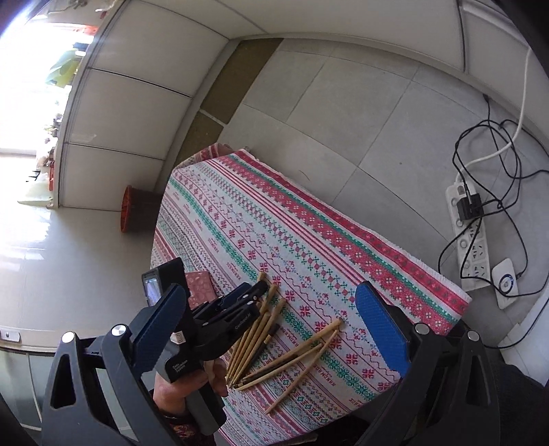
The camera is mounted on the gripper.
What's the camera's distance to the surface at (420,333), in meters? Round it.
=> 0.06
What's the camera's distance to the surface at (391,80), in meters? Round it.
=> 0.38
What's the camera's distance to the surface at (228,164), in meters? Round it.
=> 0.37
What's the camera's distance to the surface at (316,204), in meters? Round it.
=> 0.27
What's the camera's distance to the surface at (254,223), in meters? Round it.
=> 0.31
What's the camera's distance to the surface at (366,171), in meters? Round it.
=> 0.45
